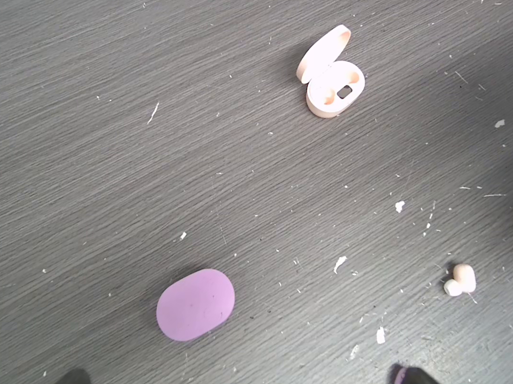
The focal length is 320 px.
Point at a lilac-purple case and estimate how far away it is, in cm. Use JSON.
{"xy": [197, 301], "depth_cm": 23.5}
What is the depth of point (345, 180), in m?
0.292
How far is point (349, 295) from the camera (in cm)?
26.3
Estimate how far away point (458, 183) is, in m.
0.294
